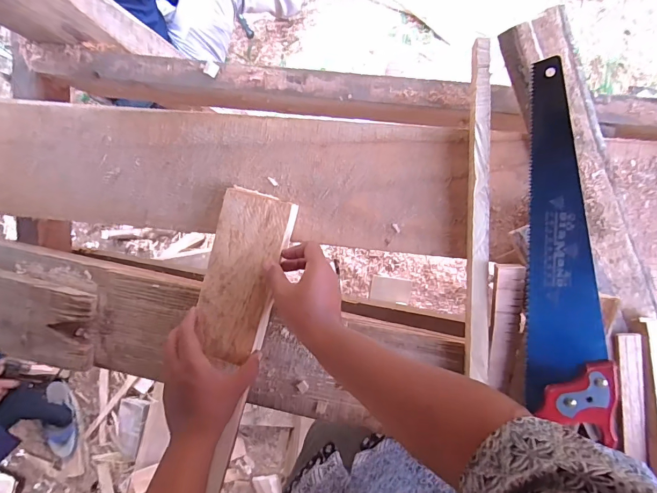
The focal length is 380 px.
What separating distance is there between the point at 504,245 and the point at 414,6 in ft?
6.055

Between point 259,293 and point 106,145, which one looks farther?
point 106,145

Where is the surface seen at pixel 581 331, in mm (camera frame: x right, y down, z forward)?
(278, 93, 402)

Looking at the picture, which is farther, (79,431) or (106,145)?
(79,431)

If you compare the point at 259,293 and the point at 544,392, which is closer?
the point at 544,392

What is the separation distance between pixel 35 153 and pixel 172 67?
0.777ft

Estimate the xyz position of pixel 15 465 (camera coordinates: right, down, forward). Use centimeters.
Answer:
(-111.2, 78.3, 146.3)

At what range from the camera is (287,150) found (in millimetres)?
533

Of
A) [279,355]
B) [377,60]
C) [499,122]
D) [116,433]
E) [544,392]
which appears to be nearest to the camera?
[544,392]

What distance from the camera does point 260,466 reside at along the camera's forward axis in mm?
1311

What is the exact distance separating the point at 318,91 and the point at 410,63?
142.6cm

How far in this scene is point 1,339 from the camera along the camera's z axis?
61.0 cm

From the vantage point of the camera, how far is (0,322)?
23.92 inches

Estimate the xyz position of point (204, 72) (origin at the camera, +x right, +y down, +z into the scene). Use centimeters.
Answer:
(-17.7, -25.2, 57.0)

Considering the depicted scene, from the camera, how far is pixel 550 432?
277 mm

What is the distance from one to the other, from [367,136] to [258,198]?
16.6 cm

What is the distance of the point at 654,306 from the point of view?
1.465ft

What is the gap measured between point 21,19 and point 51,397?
1.314 m

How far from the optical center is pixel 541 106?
0.401 metres

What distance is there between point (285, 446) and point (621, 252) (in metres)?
1.177

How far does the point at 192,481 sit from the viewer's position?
413 millimetres

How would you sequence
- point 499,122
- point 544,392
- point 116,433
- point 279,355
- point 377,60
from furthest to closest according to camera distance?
point 377,60
point 116,433
point 279,355
point 499,122
point 544,392

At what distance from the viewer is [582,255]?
402 mm
